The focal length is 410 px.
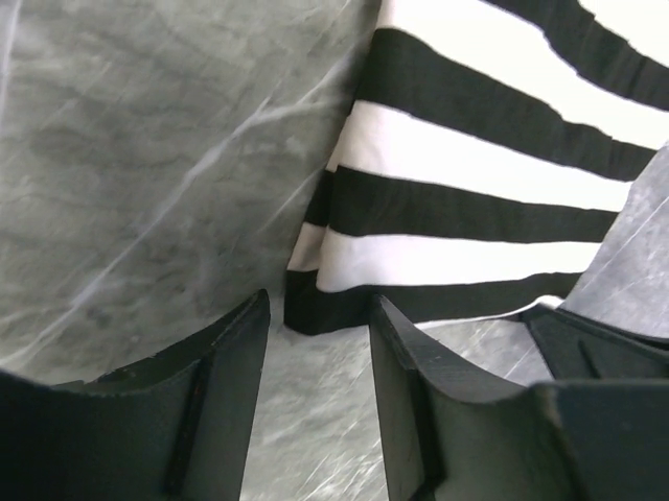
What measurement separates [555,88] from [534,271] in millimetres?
90

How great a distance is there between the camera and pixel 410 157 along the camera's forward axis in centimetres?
12.7

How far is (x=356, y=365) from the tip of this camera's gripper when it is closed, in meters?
0.069

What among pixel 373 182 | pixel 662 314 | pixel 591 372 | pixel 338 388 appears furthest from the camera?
pixel 662 314

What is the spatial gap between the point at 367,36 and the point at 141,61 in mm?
68

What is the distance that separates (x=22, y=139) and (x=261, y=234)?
6.9 centimetres

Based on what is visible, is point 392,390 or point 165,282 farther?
point 165,282

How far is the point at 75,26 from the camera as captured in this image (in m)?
0.089

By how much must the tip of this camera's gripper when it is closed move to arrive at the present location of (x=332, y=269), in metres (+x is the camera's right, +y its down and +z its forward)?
(0.006, -0.012, -0.021)

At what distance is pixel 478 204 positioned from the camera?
6.16 inches

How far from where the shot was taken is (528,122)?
0.152 meters

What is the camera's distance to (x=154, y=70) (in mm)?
101

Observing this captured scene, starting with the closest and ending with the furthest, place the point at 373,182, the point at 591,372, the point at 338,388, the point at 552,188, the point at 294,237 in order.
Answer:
the point at 373,182 → the point at 294,237 → the point at 552,188 → the point at 338,388 → the point at 591,372

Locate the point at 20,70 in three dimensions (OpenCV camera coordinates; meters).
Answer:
(-0.068, -0.040, 0.088)

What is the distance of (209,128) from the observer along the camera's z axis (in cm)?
11.4

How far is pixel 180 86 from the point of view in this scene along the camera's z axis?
10.6cm

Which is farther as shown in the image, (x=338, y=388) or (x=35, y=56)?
(x=338, y=388)

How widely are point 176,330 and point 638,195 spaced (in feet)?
1.084

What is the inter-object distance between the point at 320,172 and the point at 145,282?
0.067 meters

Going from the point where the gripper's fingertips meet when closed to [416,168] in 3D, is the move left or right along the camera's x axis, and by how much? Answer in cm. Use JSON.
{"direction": "right", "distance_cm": 3.2}

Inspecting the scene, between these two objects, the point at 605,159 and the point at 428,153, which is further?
the point at 605,159

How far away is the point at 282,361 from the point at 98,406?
131mm

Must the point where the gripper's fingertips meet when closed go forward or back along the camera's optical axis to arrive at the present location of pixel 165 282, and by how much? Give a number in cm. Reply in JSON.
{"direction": "back", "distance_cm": 2.1}

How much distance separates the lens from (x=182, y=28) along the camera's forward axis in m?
0.100

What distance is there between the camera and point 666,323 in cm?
55.0

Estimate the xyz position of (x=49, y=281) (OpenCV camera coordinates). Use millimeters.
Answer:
(-77, 8, 110)

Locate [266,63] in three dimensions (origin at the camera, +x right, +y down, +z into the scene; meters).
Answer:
(-0.019, -0.054, 0.115)
